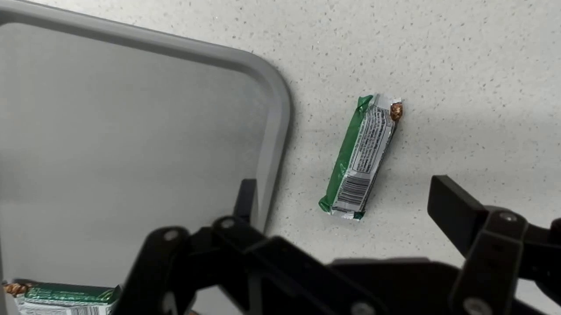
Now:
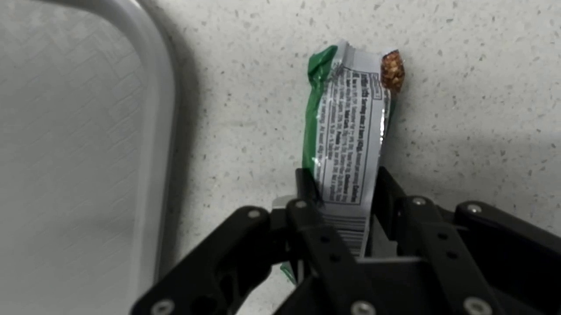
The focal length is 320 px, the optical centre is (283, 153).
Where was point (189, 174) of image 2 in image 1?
[285, 157]
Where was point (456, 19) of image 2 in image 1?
[431, 80]
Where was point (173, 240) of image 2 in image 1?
[273, 192]
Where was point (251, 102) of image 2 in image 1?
[322, 119]
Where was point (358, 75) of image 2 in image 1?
[380, 110]
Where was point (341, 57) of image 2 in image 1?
[373, 100]
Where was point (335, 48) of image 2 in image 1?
[371, 96]
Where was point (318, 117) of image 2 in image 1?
[359, 130]
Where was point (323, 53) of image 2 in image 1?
[365, 98]
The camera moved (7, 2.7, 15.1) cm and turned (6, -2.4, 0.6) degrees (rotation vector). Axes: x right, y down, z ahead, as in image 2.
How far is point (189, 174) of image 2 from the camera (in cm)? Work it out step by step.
Same point in image 1: (285, 157)
Lens distortion: small
With the camera's turn undone = (285, 157) rotated by (-6, 2.4, -0.6) degrees = (299, 191)
Shift in x = 299 − 189 = 110 px
Pixels from centre = 299 − 283 = 16 px
Depth = (focal length × move right − pixels from centre × move ahead) ÷ shift = (320 × 7 − 16 × 15.1) ÷ 110 = (2240 − 241.6) ÷ 110 = 1998.4 ÷ 110 = 18.2 cm
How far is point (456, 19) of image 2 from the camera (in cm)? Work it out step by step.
Same point in image 1: (431, 80)
Lens distortion: small
With the camera's turn undone = (431, 80) rotated by (-6, 2.4, -0.6) degrees = (444, 112)
Shift in y = 112 − 19 = 93 px
Pixels from centre = 112 − 153 = -41 px
Depth = (focal length × move down − pixels from centre × move ahead) ÷ shift = (320 × 2.7 − (-41) × 15.1) ÷ 93 = (864 − (-619.1)) ÷ 93 = 1483.1 ÷ 93 = 15.9 cm
